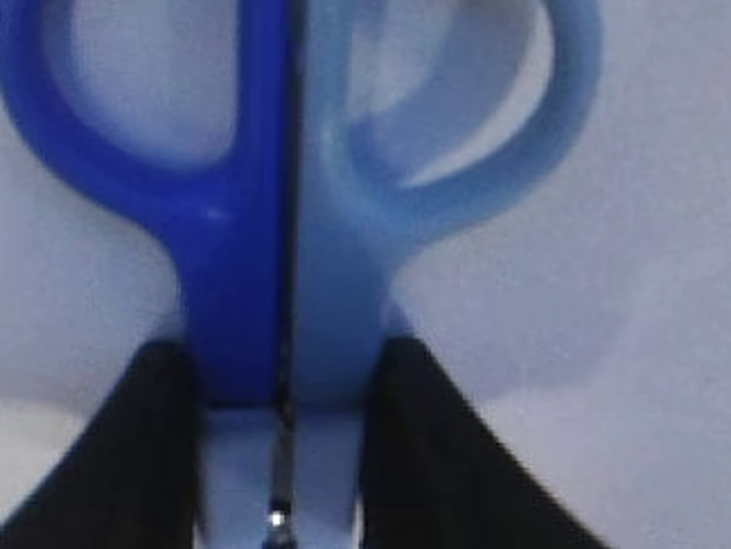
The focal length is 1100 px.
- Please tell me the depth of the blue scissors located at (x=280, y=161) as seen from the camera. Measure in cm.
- I'd estimate 9.9 cm.
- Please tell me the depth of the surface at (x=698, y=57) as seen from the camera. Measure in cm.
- Roughly 10.6 cm.
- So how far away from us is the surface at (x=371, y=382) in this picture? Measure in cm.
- Its depth is about 11.4 cm.
